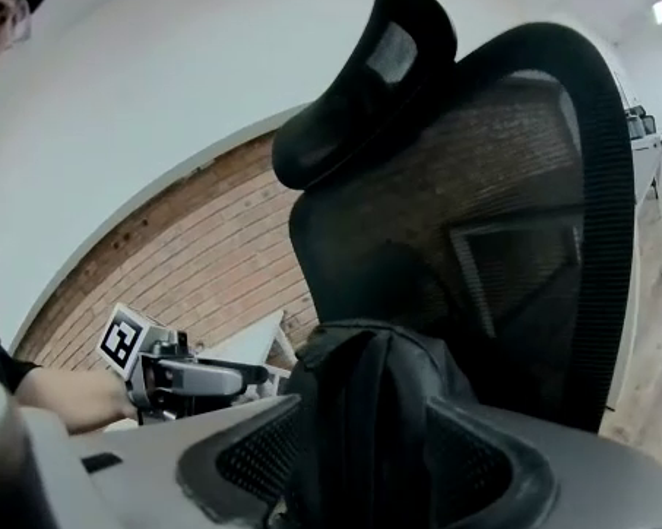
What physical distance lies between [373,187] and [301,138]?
169 mm

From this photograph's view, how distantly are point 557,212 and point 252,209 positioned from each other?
0.926 m

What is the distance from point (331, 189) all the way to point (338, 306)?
19.8cm

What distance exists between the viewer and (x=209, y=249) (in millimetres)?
872

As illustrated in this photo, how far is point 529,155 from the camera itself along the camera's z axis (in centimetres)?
13.3

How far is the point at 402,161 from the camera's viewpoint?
0.789 feet

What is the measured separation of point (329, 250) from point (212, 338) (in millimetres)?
796

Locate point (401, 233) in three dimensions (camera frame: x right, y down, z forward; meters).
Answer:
(0.085, -0.039, 0.260)

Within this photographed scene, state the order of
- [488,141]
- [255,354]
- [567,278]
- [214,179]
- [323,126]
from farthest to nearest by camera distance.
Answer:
[214,179] > [255,354] > [323,126] > [488,141] > [567,278]

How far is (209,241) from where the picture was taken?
2.854 ft

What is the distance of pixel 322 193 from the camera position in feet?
1.221

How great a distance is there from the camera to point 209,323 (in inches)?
34.77

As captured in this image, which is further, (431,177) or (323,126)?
(323,126)

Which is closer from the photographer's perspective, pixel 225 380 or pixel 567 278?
pixel 567 278

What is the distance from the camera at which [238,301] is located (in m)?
0.893

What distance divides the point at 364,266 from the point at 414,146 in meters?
0.173

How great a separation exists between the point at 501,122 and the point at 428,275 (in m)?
0.176

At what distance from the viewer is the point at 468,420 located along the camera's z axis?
0.172ft

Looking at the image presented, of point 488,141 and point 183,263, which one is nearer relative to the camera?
point 488,141

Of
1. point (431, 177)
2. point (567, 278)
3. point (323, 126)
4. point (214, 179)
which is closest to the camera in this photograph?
point (567, 278)

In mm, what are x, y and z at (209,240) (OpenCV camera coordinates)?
(-497, -102, 870)

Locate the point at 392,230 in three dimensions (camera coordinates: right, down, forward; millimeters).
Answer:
(77, -44, 270)

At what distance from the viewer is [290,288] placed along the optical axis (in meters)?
0.911
